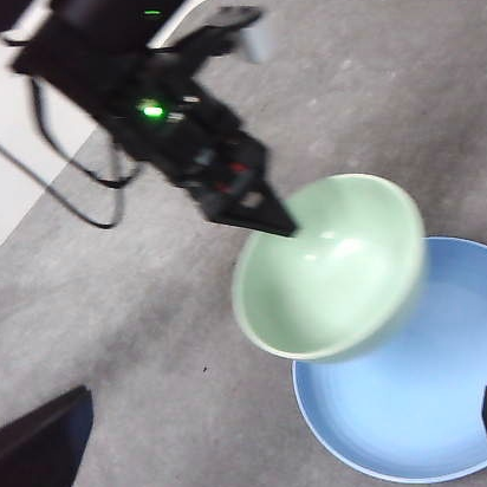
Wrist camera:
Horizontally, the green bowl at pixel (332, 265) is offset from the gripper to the right.
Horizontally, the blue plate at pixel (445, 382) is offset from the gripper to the right.
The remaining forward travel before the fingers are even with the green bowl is twenty-nine centimetres.
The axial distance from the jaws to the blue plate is twenty-three centimetres.
